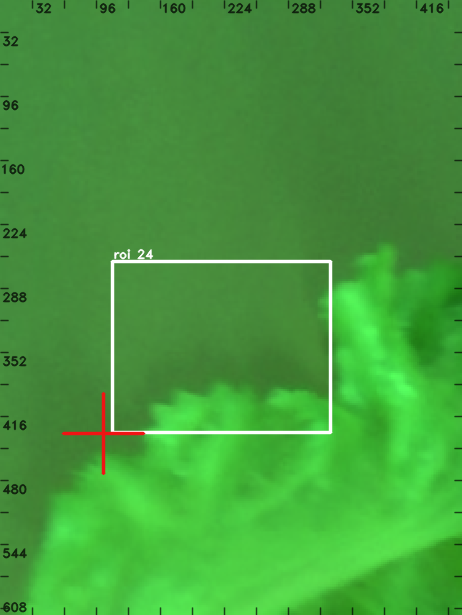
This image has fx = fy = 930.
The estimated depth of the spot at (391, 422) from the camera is 16.7 cm.
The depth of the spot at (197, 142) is 19.1 cm.
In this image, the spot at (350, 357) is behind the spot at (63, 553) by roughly 4.3 cm.
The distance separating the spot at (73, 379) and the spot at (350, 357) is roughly 5.2 cm.
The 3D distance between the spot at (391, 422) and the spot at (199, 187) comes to 6.0 cm.
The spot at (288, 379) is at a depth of 18.4 cm.
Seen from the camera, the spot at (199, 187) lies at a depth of 18.9 cm.
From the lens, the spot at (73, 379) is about 17.4 cm away.
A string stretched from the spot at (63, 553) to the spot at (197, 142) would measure 9.1 cm.
